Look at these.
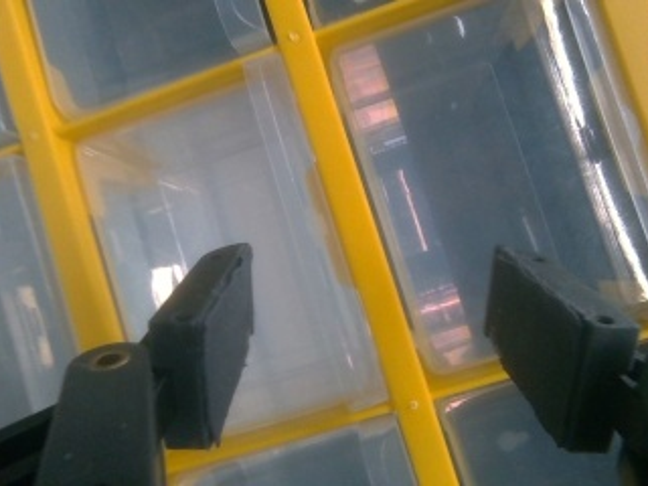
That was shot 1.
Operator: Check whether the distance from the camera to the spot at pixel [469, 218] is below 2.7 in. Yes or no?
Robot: no
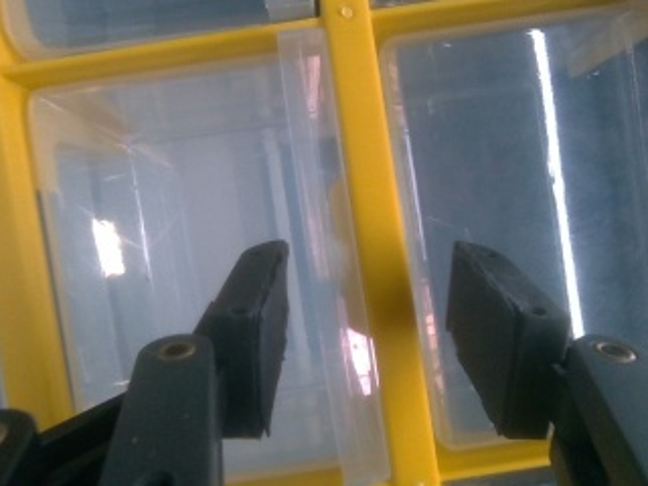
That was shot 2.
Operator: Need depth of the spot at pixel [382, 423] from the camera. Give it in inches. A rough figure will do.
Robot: 4
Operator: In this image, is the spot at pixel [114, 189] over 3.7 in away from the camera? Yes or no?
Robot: yes
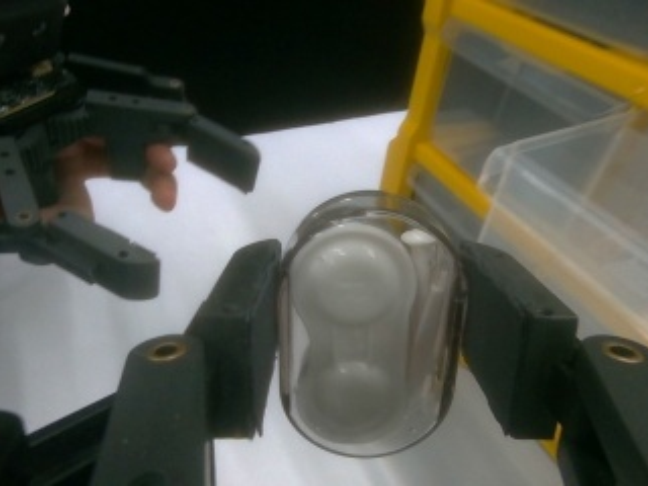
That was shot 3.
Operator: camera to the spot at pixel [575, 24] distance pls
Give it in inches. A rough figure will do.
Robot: 8
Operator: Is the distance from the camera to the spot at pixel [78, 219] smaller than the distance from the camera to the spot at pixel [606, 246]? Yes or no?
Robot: no
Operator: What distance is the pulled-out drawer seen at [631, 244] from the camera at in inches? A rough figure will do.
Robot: 5
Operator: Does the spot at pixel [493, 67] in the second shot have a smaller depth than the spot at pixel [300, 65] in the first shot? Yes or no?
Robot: yes
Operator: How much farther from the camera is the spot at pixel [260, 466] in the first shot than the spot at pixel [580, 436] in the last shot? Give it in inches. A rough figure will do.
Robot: 3
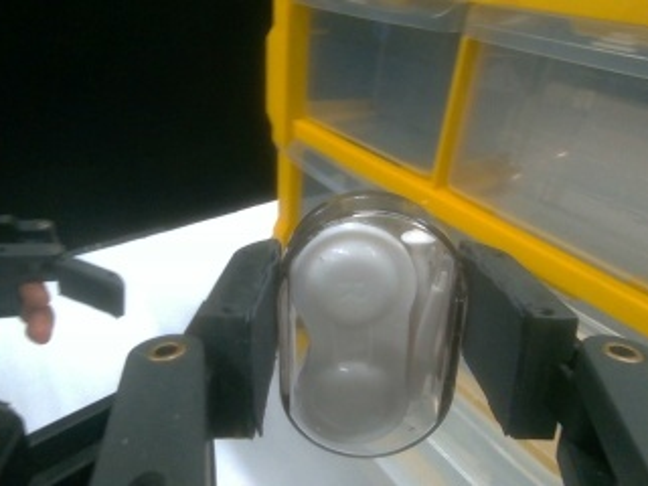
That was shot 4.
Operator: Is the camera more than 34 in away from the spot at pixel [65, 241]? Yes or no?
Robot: no
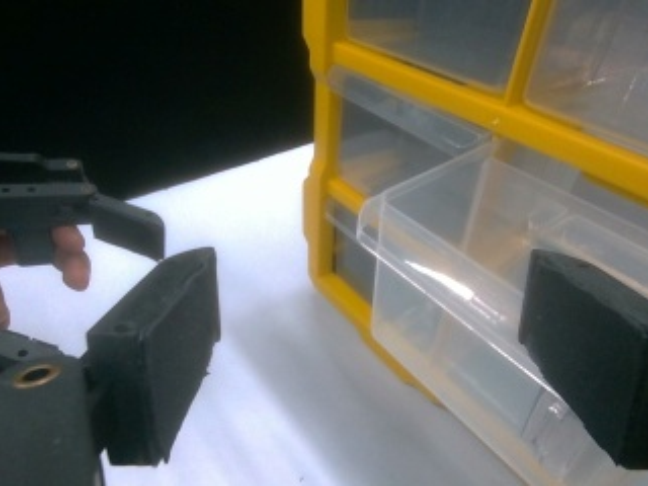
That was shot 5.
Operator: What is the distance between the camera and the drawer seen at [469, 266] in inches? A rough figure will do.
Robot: 5
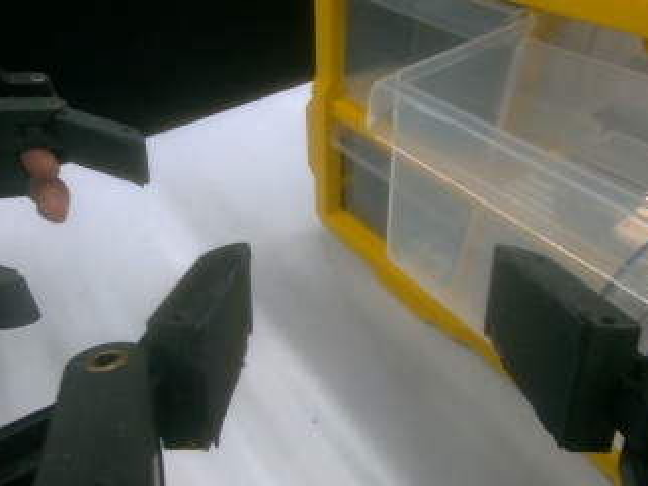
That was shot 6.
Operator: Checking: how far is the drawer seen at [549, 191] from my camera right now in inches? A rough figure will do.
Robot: 4
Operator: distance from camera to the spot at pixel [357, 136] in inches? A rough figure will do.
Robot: 11
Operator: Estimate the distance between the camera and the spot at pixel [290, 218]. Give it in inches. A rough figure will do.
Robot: 15
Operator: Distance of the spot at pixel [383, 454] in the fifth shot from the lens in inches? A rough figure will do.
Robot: 11
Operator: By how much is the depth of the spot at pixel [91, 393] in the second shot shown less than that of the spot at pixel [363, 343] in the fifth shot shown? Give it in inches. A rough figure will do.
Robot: 9
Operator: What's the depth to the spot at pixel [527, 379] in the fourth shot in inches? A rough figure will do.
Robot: 3
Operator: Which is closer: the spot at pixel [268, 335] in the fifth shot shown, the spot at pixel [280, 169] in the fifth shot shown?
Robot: spot at pixel [268, 335] in the fifth shot shown
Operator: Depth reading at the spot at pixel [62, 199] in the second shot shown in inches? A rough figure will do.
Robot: 5
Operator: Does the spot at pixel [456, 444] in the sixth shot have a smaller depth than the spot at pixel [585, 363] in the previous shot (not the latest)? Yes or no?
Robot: no
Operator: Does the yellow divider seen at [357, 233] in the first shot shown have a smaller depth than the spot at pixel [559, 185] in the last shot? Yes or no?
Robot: no
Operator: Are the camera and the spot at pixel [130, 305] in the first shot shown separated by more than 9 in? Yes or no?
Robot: no
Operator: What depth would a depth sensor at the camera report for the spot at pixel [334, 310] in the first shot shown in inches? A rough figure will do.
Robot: 6
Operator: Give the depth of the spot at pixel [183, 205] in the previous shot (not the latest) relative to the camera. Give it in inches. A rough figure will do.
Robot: 20
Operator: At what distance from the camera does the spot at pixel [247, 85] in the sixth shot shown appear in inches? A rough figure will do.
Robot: 21
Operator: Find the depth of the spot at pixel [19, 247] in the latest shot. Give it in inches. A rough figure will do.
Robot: 14
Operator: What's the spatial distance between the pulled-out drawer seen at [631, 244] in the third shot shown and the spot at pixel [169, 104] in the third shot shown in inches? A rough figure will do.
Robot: 8
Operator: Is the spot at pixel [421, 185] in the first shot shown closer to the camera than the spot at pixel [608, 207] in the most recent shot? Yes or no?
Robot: no
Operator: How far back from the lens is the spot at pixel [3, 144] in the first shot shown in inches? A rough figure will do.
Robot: 6
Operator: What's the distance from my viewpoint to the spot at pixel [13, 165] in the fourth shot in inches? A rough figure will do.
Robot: 18
